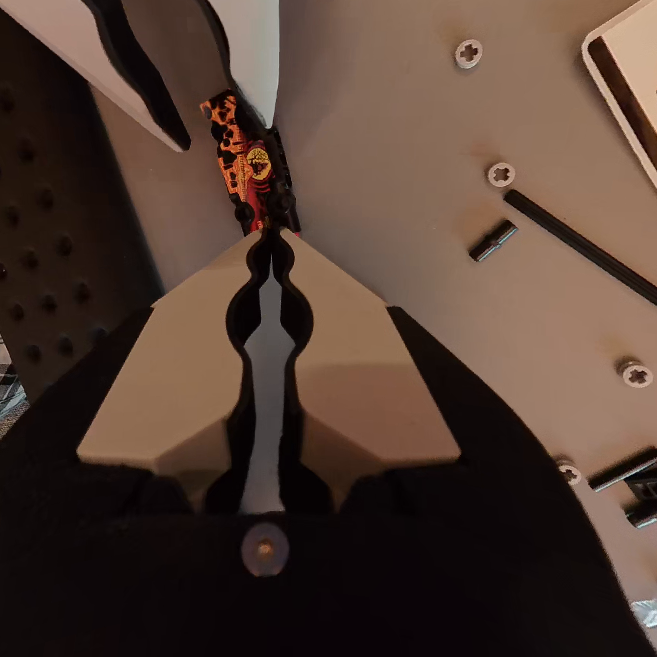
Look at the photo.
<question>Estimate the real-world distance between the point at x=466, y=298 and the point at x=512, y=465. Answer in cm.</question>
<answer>8.8 cm.</answer>
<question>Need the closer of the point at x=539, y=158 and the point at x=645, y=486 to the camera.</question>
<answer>The point at x=539, y=158.</answer>
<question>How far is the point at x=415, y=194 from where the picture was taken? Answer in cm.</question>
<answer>14.1 cm.</answer>
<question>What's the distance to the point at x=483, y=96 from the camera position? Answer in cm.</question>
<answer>12.6 cm.</answer>
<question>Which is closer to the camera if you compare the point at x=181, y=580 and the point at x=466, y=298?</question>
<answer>The point at x=181, y=580.</answer>
